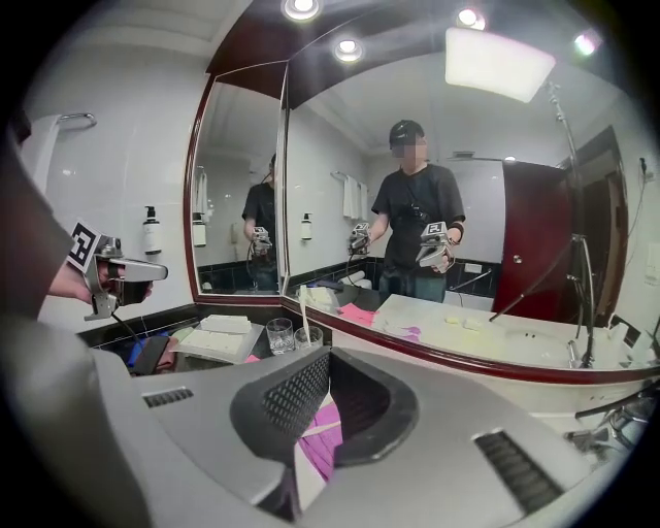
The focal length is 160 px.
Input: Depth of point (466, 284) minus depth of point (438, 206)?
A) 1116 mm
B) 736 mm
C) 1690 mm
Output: A)
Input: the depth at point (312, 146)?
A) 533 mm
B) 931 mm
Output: B)
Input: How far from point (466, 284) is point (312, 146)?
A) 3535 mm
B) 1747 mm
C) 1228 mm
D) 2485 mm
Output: D)
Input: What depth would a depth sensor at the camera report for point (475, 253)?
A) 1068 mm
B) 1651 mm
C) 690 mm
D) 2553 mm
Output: B)
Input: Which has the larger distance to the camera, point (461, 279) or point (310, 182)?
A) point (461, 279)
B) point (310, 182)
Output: A)
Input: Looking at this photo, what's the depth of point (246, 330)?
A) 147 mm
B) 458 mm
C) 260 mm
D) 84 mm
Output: B)
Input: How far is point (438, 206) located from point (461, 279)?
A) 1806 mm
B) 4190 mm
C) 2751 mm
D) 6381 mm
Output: A)
